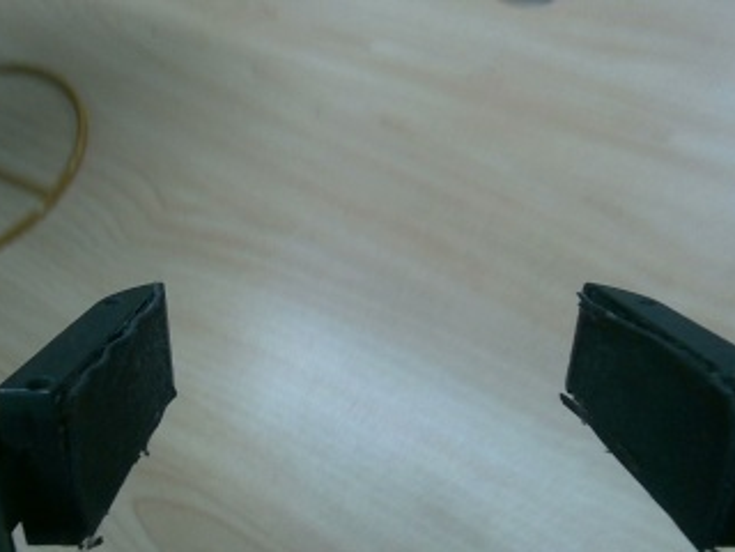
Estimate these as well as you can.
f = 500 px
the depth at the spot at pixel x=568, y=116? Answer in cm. approximately 29.6 centimeters
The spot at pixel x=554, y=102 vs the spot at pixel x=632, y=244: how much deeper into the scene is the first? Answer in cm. approximately 4.6 centimeters
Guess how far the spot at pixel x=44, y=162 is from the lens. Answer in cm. approximately 28.3 centimeters
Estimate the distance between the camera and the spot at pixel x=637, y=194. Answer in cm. approximately 26.9 centimeters
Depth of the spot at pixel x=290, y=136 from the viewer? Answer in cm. approximately 29.1 centimeters
